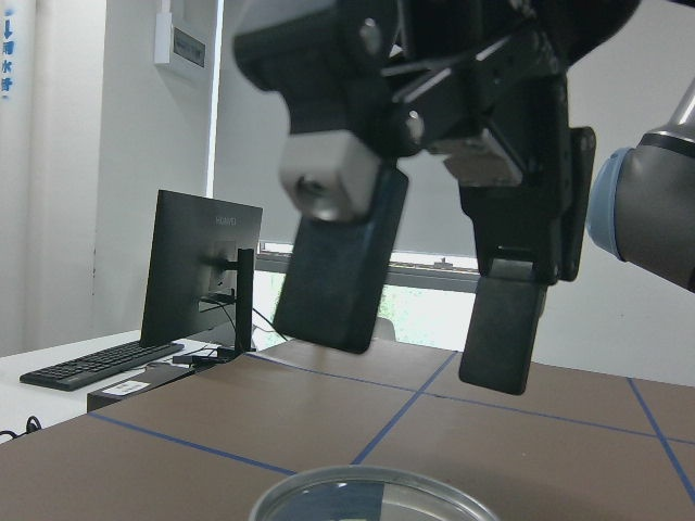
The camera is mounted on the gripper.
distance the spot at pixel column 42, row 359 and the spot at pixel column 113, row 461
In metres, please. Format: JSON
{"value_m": 0.851}
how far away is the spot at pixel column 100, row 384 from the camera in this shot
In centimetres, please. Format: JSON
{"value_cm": 113.6}
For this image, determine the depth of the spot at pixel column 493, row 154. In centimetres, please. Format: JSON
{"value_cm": 14.3}
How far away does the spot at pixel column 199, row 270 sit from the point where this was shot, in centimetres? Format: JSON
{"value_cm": 112.5}
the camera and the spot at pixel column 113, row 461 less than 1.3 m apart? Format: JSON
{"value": true}
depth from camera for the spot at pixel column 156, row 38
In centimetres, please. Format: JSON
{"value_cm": 232.9}
